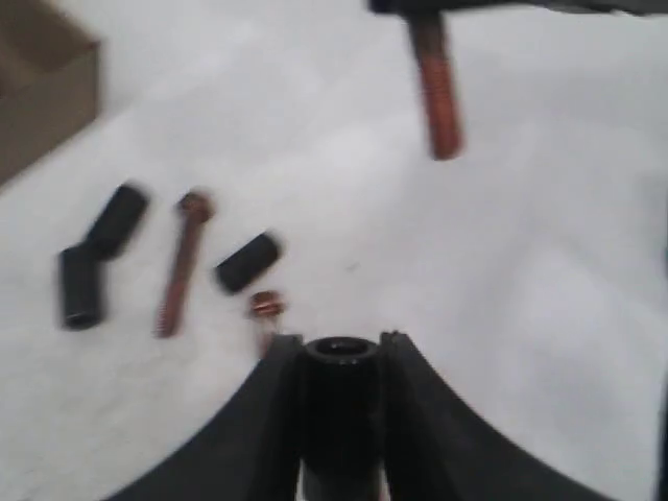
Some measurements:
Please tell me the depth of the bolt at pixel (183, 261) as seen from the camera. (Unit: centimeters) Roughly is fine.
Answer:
28 cm
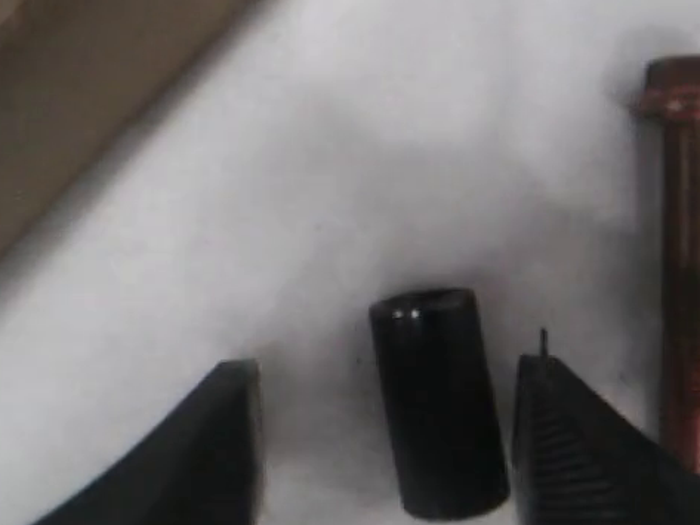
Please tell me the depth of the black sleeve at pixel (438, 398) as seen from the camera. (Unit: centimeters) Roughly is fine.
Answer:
12 cm
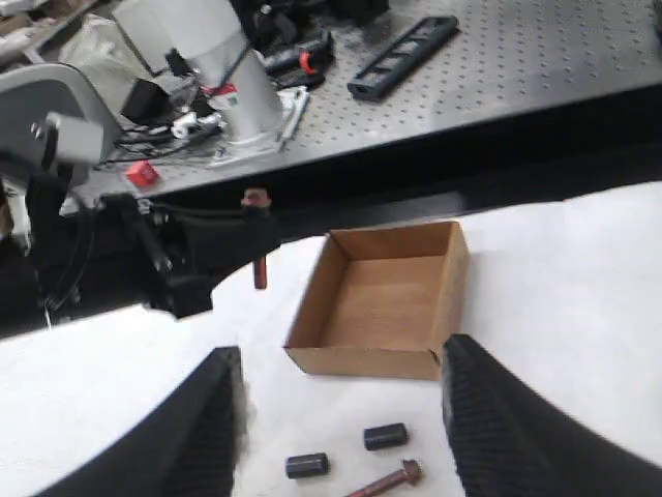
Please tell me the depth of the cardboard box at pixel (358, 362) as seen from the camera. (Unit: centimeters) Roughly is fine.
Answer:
48 cm
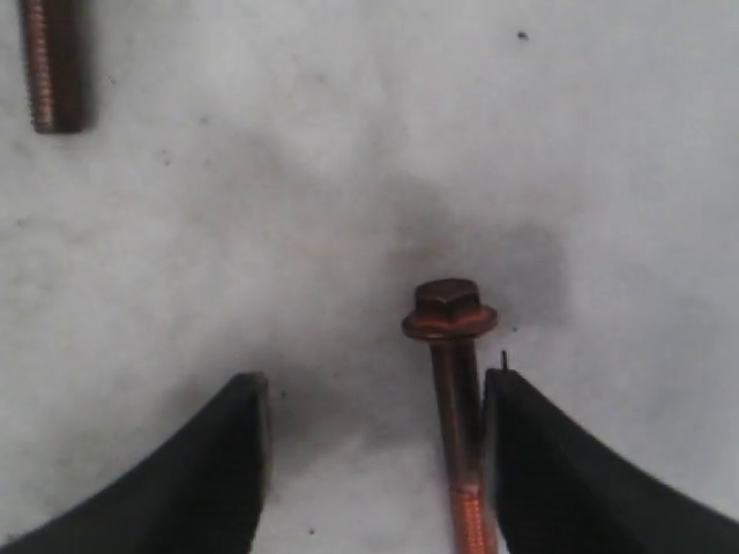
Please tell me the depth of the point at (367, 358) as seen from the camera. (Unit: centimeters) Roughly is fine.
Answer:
13 cm
